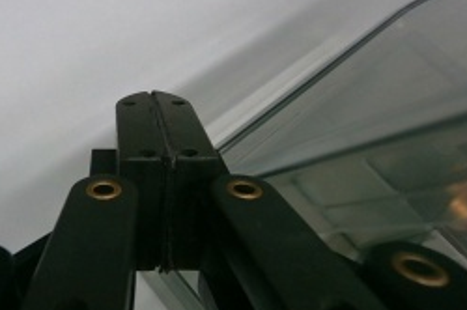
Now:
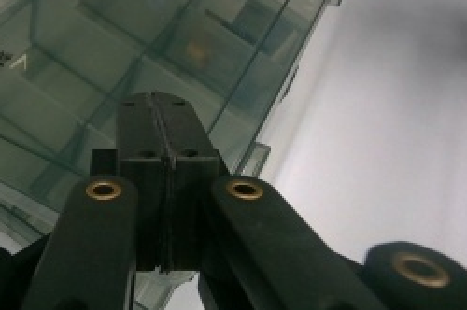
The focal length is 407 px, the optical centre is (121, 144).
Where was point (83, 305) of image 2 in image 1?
on the gripper
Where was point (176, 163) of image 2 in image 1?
on the gripper
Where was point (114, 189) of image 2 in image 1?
on the gripper
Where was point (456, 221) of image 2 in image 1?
out of view
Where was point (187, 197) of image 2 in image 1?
on the gripper
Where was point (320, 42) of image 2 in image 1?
out of view
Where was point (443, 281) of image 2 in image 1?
on the gripper
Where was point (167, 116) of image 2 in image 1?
on the gripper
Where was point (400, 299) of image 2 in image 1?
on the gripper
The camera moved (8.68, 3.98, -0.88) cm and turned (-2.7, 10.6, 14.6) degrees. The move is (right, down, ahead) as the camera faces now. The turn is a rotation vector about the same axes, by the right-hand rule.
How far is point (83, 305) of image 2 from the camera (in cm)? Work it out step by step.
Match in image 1: it moves with the camera, so can't triangulate
Depth by eye ≈ 5.3 cm
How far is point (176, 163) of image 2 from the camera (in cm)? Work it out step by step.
Match in image 1: it moves with the camera, so can't triangulate
Depth by eye ≈ 8.5 cm
